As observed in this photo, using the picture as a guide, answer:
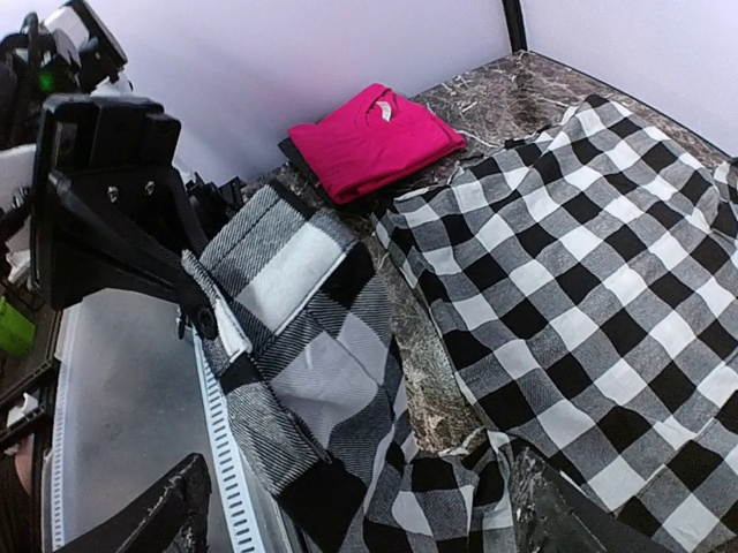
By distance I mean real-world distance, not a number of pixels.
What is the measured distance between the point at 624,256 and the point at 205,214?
557mm

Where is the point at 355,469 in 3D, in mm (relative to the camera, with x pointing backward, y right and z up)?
(-136, -1, -72)

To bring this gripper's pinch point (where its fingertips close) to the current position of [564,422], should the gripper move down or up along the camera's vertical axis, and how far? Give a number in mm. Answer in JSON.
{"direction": "down", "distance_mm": 75}

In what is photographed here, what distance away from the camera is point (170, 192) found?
0.167 metres

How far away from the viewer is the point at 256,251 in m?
0.136

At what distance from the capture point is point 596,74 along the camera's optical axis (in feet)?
2.021

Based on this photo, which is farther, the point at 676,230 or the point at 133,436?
the point at 133,436

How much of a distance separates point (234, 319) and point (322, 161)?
0.523 metres

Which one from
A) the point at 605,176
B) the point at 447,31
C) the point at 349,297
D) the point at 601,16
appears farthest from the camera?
the point at 447,31

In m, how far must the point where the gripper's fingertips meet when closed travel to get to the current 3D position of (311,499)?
0.039

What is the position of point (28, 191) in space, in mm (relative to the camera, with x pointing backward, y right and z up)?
(-142, -160, 41)

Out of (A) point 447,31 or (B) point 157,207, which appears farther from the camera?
(A) point 447,31

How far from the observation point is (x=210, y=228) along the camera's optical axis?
1.892ft

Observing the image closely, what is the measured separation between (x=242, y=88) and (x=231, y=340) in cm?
69.1

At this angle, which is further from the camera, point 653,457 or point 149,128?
point 653,457

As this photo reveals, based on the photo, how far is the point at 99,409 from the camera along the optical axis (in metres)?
0.530

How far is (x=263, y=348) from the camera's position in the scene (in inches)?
4.92

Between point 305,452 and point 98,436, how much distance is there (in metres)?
0.578

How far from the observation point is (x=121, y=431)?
48.5 cm

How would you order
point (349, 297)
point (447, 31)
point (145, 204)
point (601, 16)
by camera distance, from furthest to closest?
point (447, 31) → point (601, 16) → point (145, 204) → point (349, 297)

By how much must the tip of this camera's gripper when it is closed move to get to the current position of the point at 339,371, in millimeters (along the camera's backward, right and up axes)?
(-41, -7, 19)

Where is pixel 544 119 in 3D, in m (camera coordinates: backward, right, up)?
(-0.574, 0.310, 0.264)

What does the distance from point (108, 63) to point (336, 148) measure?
374 mm

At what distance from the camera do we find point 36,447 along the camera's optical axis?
1.742 ft

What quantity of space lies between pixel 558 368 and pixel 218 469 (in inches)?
15.23

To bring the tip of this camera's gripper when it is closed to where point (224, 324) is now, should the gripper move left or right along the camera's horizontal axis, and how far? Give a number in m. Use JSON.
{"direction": "left", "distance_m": 0.044}

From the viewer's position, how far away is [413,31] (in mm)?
701
